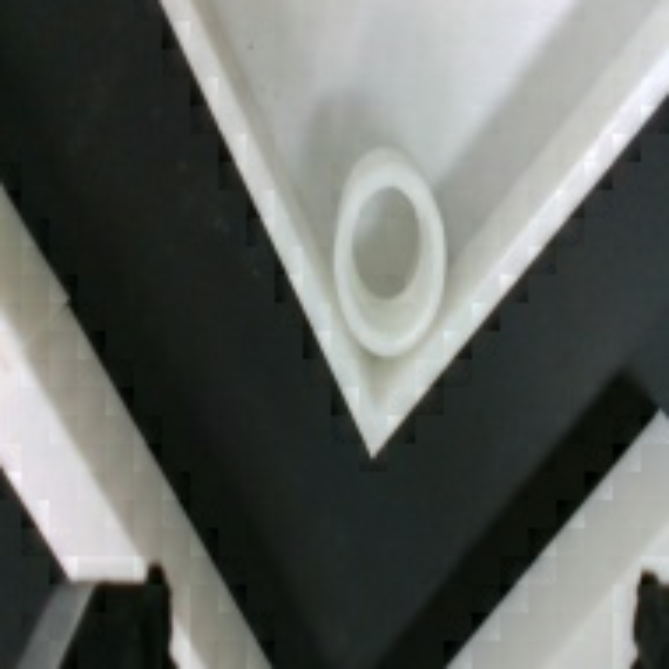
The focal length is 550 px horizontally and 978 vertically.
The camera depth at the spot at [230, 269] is 19.1 centimetres.
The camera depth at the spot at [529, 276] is 19.0 centimetres.
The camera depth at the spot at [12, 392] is 17.2 centimetres.
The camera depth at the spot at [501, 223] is 17.8 centimetres.
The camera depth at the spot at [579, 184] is 15.9 centimetres.
